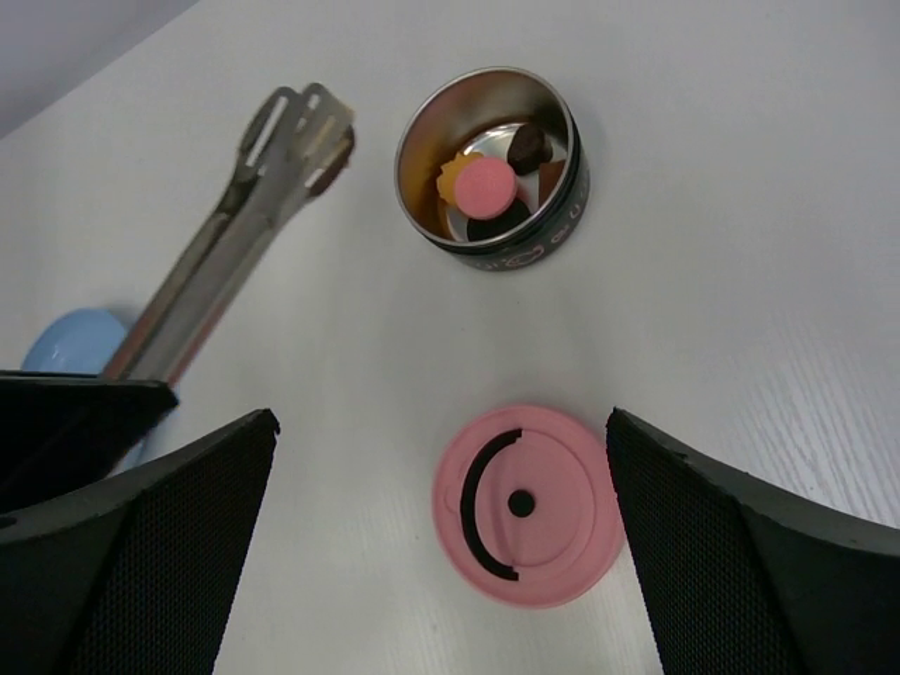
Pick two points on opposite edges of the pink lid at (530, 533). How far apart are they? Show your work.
Actual size ≈ 11.9 cm
Opposite edges: (503, 410), (547, 606)
Apparent size = √((547 - 503)² + (606 - 410)²) = 201 px
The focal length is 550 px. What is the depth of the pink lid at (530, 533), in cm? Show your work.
Depth = focal length × actual size / apparent size = 550 × 11.9 / 201 = 32.6 cm
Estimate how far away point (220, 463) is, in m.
0.11
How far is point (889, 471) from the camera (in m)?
0.28
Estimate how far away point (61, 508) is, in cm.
8.3
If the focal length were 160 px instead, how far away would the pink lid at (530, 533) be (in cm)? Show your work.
Depth = focal length × actual size / apparent size = 160 × 11.9 / 201 = 9.5 cm
